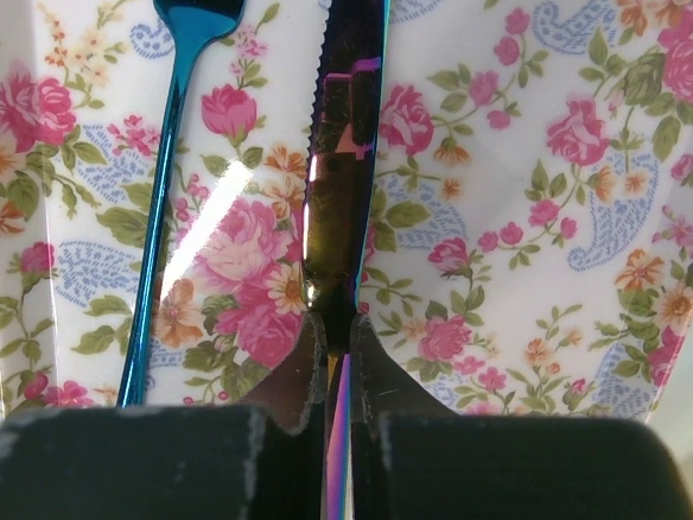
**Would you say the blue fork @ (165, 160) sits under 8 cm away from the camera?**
No

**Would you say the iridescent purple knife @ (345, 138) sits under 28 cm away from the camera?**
Yes

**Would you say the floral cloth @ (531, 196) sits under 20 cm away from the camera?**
Yes

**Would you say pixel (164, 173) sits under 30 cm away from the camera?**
Yes

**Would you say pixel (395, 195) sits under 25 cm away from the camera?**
Yes

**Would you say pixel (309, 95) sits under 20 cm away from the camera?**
Yes

